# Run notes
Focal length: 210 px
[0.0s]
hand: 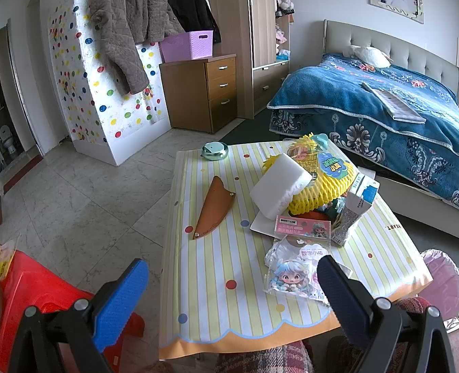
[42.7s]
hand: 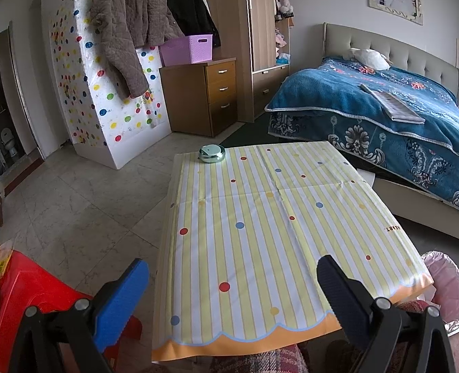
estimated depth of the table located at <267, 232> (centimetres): 33.9
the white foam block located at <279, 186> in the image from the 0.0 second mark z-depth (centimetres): 33.7
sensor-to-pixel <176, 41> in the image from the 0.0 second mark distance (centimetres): 121.9
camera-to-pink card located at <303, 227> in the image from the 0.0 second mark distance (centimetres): 31.5
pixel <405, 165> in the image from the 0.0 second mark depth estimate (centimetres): 55.4
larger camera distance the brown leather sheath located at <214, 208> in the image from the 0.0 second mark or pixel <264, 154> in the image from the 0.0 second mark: pixel <264, 154> in the image from the 0.0 second mark
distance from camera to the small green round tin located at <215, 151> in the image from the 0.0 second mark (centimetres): 51.4
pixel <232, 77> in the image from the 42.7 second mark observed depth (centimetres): 150.7
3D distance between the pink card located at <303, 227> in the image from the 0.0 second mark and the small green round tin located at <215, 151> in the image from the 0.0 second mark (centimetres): 29.2
